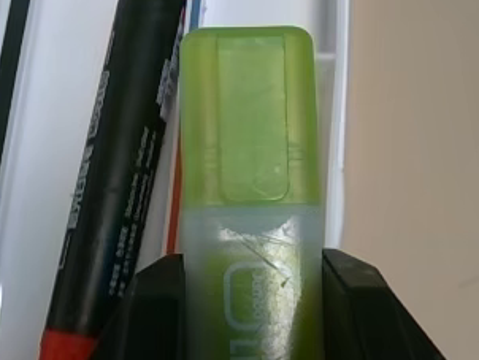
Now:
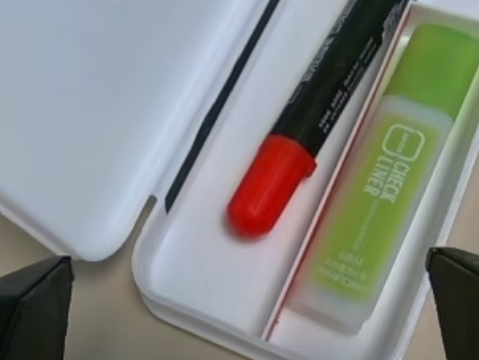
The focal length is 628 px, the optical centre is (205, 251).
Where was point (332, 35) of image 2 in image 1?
[90, 141]
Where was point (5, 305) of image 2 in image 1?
on the gripper
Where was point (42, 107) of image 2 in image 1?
out of view
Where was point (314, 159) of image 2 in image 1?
hidden
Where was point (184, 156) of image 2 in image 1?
out of view
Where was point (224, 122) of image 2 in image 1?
out of view
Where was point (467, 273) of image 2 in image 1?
on the gripper
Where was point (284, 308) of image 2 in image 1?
out of view
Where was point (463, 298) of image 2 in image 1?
on the gripper
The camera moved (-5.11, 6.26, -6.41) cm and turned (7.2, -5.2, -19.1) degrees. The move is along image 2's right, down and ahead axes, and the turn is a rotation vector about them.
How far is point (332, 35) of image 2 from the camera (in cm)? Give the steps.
In image 1: (90, 141)
Lens distortion: small
With the camera's turn undone = (90, 141) rotated by (-7.2, 5.2, 19.1) degrees = (177, 199)
Parallax in y = 199 - 35 = 164 px
Pixels from centre = 199 - 251 = -52 px
Depth = (focal length · move down - pixels from centre · move ahead) / parallax = (628 · 6.26 - (-52) · (-6.41)) / 164 = (3931.28 - 333.32) / 164 = 3597.96 / 164 = 21.9 cm
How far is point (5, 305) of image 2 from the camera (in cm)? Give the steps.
In image 1: it moves with the camera, so can't triangulate
Depth ≈ 9.6 cm
